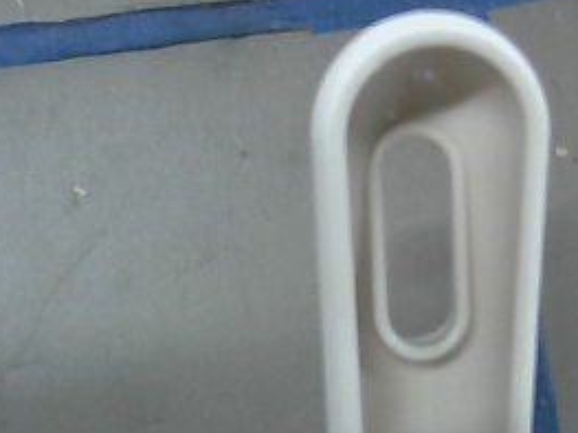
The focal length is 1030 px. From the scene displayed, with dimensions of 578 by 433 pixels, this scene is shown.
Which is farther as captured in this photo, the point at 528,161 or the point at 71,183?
the point at 71,183

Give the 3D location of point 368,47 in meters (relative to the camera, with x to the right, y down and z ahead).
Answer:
(0.011, -0.022, 0.136)

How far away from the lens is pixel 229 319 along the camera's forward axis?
23.7 centimetres

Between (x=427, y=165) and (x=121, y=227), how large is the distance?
72 millimetres

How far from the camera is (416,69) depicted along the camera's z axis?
140 mm

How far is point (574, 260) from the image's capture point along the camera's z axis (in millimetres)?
238

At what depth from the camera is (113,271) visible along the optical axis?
9.37 inches

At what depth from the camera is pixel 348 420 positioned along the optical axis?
0.487 ft

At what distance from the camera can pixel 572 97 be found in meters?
0.243

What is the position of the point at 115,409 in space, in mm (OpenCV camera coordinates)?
(-39, 44, 234)

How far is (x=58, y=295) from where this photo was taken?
0.779 feet

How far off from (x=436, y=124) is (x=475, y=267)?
22mm

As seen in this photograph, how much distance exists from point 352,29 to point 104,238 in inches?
2.98

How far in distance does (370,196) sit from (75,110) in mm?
110

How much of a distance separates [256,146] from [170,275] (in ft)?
0.118

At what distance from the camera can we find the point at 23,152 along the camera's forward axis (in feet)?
0.791

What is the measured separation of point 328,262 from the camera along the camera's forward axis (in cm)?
14.3

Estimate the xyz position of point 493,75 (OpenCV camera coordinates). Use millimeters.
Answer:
(28, -19, 139)

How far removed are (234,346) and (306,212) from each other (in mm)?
35

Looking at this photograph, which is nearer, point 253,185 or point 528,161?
point 528,161
